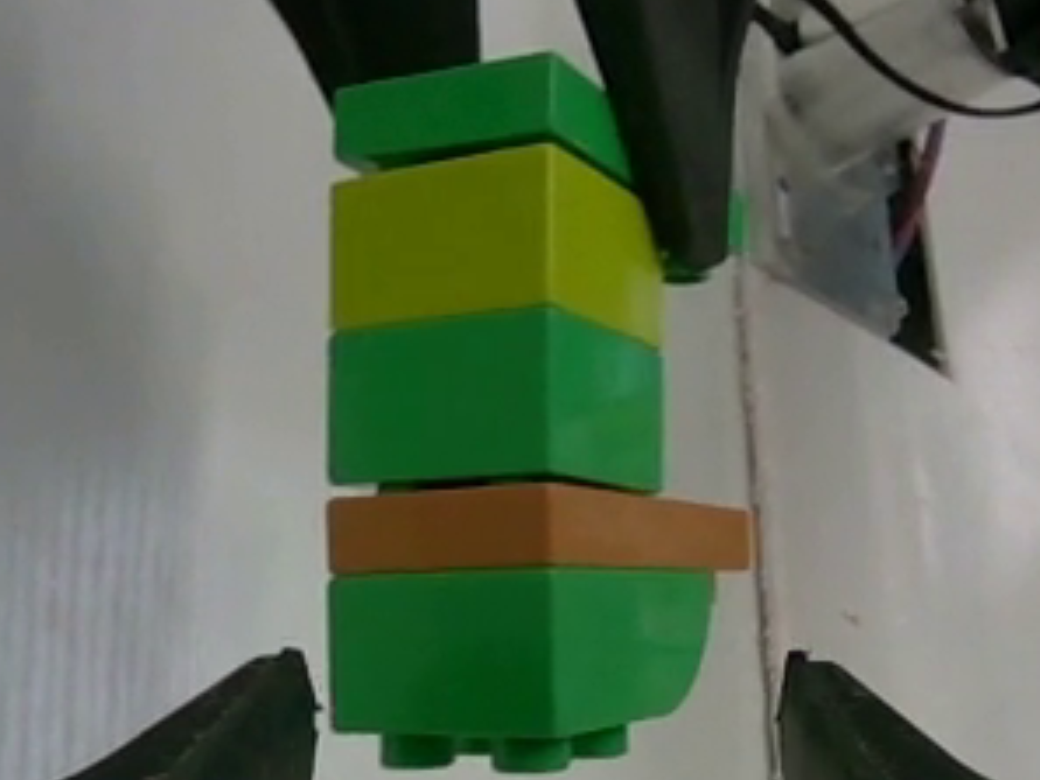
**is the green curved brick @ (453, 662) less than 2 inches across
Yes or no?**
yes

**How do I get the green curved brick @ (453, 662) to the location of the yellow-green brick @ (498, 229)? Answer in camera directions: left/right, up/down, forward/back.**
0.2 inches right, 2.0 inches up, 0.0 inches forward

